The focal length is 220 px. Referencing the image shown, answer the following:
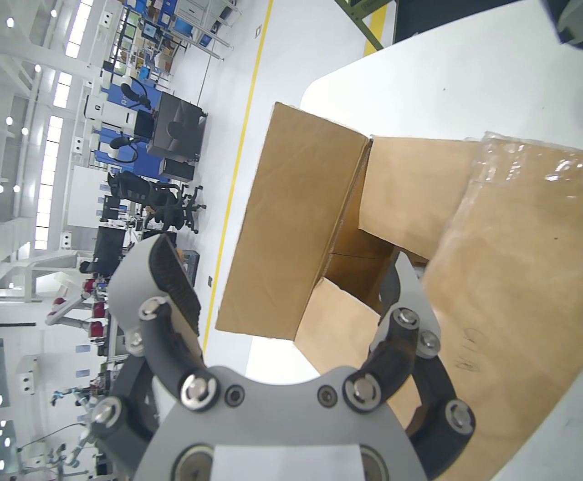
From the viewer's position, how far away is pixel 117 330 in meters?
2.895

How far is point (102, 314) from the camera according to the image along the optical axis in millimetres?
3307

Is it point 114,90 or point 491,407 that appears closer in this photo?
point 491,407

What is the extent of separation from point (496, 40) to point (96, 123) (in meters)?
4.115

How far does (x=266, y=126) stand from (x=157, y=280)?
2.169 metres

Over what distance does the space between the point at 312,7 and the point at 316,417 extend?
8.367 feet

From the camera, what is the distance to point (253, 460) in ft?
0.174

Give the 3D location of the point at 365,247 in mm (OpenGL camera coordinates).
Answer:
(131, -7, -345)

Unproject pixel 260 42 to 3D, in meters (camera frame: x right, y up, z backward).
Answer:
(-0.254, 2.202, -2.271)

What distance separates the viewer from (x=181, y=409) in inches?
2.34

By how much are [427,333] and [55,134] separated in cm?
790.6

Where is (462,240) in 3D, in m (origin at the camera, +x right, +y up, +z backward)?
(0.157, 0.002, -0.184)

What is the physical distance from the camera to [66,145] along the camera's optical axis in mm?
4986

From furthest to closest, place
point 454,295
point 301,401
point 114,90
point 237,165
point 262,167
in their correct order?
point 114,90, point 237,165, point 262,167, point 454,295, point 301,401

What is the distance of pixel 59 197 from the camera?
200.96 inches

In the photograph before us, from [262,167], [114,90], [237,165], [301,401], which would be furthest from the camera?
[114,90]

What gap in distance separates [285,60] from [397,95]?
197.9 centimetres

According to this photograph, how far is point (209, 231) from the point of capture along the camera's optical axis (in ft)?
8.848

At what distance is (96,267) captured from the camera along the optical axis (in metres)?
2.797

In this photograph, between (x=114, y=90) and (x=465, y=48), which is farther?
(x=114, y=90)

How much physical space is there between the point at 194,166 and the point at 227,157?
132.9 cm

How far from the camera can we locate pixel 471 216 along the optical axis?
0.590 feet
